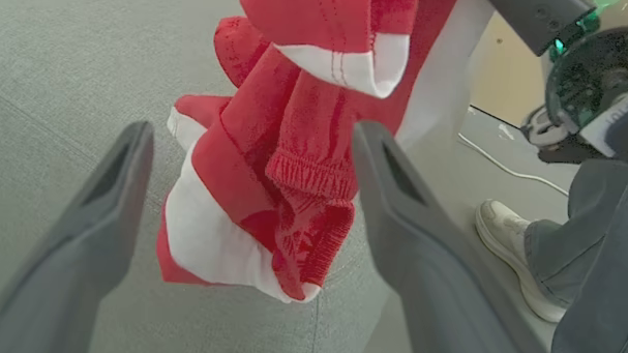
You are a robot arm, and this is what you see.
Query: distance camera the spot at pixel 618,337
(Unit: cm)
Result: about 51.4 cm
Query: Tell me the distance from the viewpoint to the spot at pixel 624,10. (Unit: cm)
Result: about 18.7 cm
Query: Of the spot at pixel 13,190 and the spot at pixel 569,137, which lies nearer to the camera?
Result: the spot at pixel 569,137
Query: Can you measure the spot at pixel 593,45 to the spot at pixel 485,331 (cm)?
Result: about 15.1 cm
